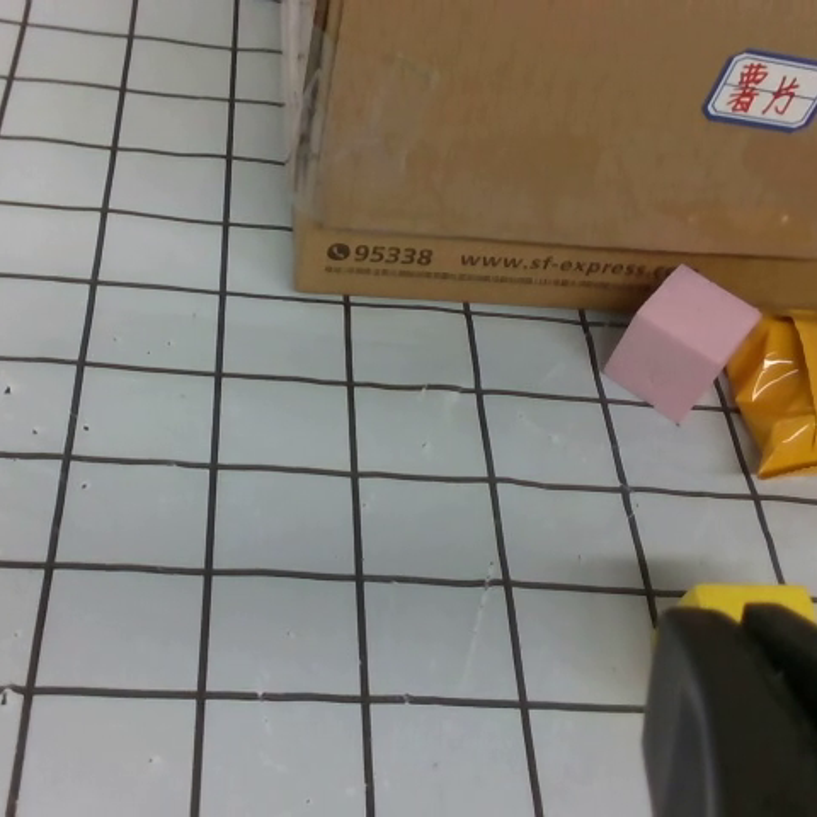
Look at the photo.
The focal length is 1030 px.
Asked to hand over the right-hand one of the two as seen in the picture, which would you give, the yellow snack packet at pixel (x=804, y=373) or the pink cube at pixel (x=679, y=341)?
the yellow snack packet
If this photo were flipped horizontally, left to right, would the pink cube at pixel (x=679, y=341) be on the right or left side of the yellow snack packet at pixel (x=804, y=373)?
right
